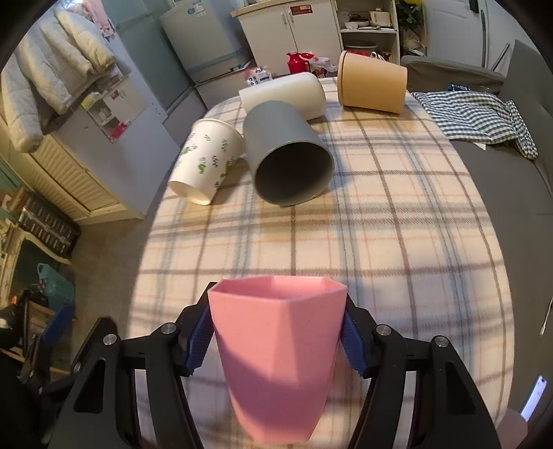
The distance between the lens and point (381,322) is 0.131 m.
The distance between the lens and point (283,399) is 0.080 m.
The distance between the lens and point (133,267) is 0.940 m.
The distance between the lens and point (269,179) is 0.202 m.
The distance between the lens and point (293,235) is 0.187 m.
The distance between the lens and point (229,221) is 0.215 m.
